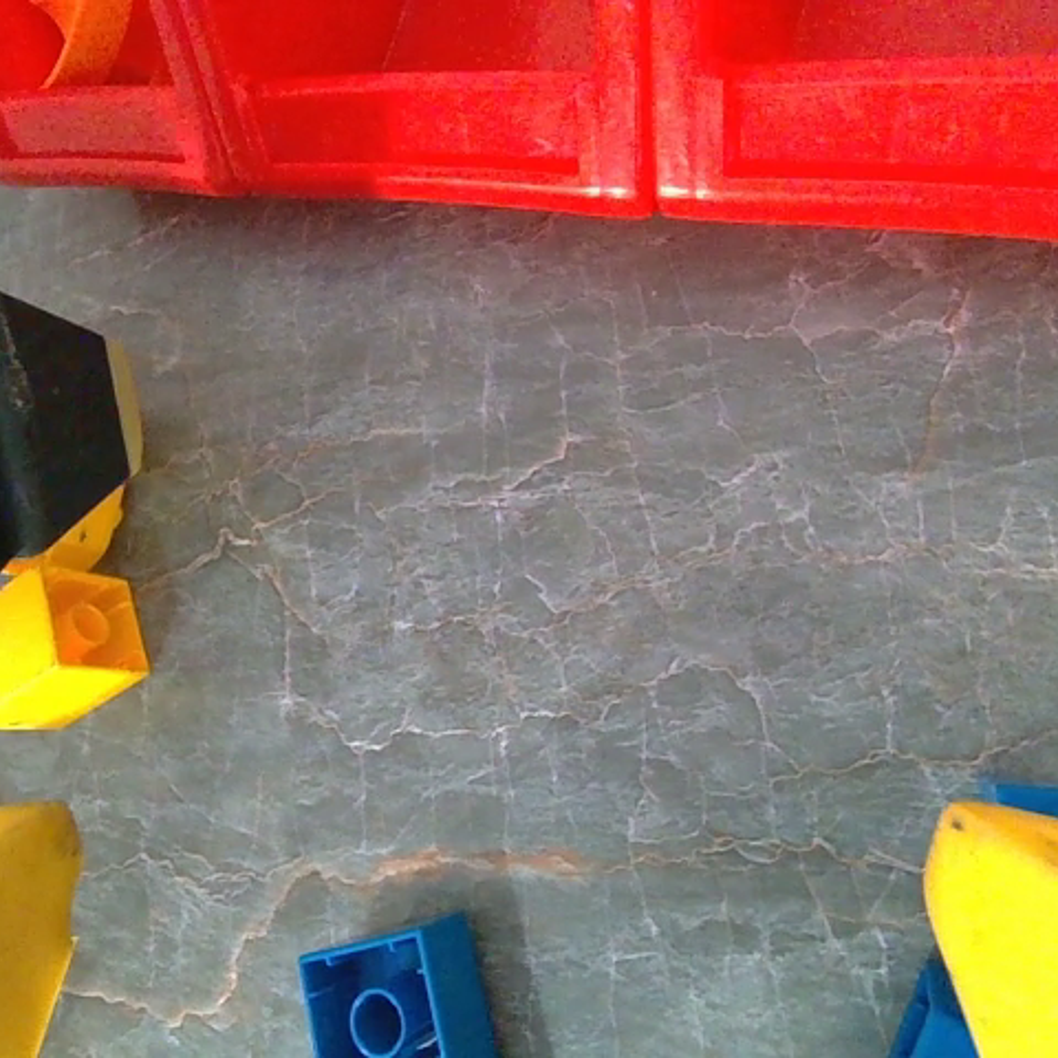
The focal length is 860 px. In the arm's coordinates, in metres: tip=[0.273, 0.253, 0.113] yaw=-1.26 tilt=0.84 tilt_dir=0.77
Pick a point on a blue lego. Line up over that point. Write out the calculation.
Blue lego: pixel (397, 1003)
Going straight down, the gripper lands at: (712, 806)
Gap right in the picture ≈ -0.061 m
Gap up in the picture ≈ -0.038 m
Picture right, in the arm's axes = (cos(yaw), sin(yaw)) = (cos(-1.26), sin(-1.26)) = (0.306, -0.952)
Picture up, in the arm's axes = (-sin(yaw), cos(yaw)) = (0.952, 0.306)
Move = gap right × picture right + gap up × picture up = -0.061 × (0.306, -0.952) + (-0.038) × (0.952, 0.306) = (-0.055, 0.046) m
New position = tip + move = (0.273, 0.253) + (-0.055, 0.046) = (0.218, 0.299) m
Length of the move = √((-0.055)² + 0.046²) = 0.072 m
Lined up before the move (within 0.02 m)? 0.072 ≥ 0.02, so no
